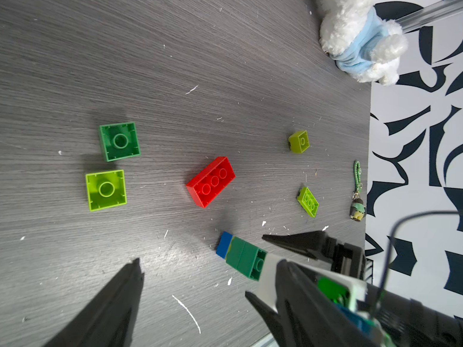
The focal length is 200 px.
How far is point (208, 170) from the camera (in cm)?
25.1
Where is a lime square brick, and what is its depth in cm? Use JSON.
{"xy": [106, 183], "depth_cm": 18.3}
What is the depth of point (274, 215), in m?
0.36
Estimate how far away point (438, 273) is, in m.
0.56
